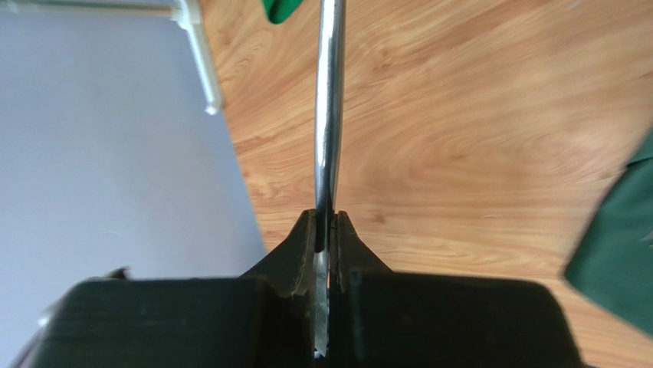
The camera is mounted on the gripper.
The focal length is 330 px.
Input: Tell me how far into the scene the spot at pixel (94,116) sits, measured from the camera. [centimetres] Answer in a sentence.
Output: The depth of the spot at pixel (94,116) is 55.7 centimeters.
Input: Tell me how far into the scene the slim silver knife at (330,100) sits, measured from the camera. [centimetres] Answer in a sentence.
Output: The depth of the slim silver knife at (330,100) is 10.7 centimeters.
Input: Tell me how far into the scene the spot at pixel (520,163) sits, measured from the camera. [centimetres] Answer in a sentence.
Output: The depth of the spot at pixel (520,163) is 24.3 centimeters.
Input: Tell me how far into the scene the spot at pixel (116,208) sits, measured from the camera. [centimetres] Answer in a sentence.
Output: The depth of the spot at pixel (116,208) is 57.5 centimeters.
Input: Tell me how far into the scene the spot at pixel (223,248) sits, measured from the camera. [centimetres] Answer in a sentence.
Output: The depth of the spot at pixel (223,248) is 67.2 centimeters.
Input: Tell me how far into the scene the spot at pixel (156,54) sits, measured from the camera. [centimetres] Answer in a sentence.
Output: The depth of the spot at pixel (156,54) is 60.3 centimeters.
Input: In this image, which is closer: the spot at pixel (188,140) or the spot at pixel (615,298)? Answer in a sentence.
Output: Between the spot at pixel (188,140) and the spot at pixel (615,298), the one closer to the camera is the spot at pixel (615,298).
